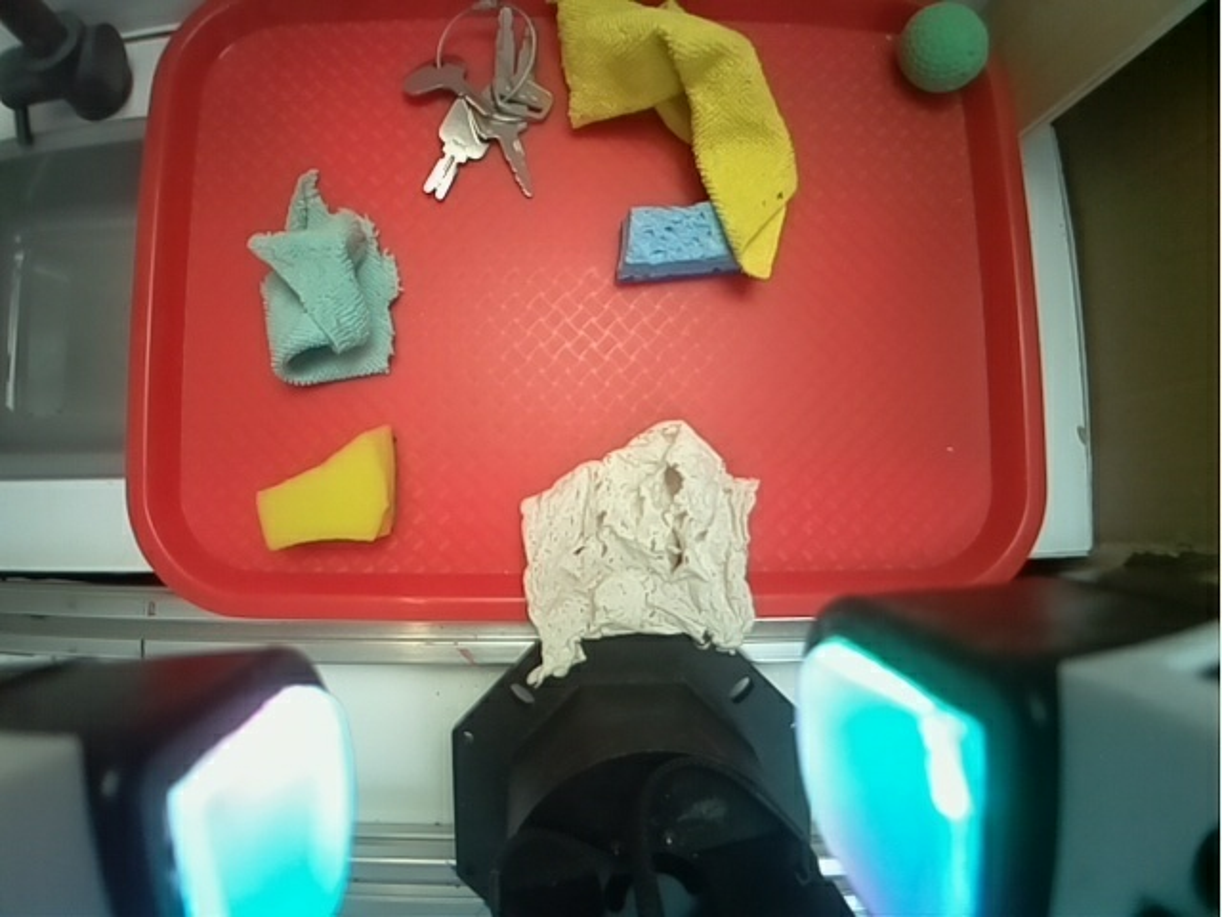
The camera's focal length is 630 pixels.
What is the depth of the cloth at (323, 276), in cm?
28.7
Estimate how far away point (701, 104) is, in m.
0.260
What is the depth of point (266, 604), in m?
0.280
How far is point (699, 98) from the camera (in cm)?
25.9
